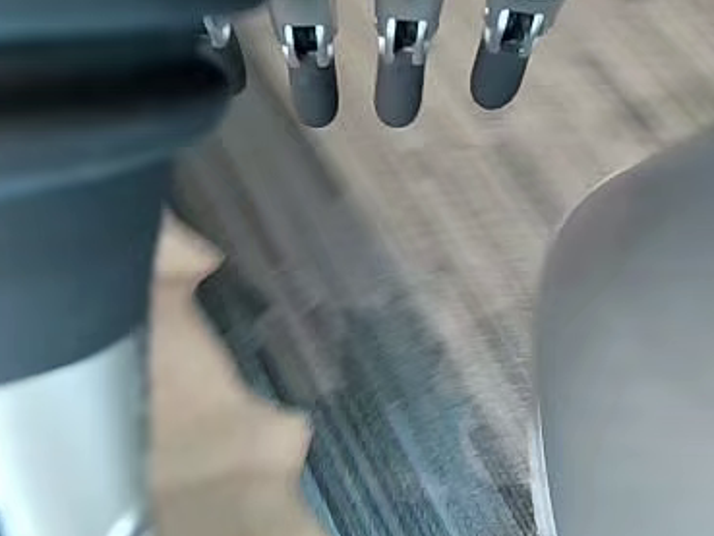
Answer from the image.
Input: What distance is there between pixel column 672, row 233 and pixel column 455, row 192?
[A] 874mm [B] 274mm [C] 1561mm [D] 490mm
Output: D
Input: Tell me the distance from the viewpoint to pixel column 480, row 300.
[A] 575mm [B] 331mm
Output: A
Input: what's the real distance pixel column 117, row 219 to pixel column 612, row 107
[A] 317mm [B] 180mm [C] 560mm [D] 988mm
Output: C
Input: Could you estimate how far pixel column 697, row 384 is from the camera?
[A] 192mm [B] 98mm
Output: B
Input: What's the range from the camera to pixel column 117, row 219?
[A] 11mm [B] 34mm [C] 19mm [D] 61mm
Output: D
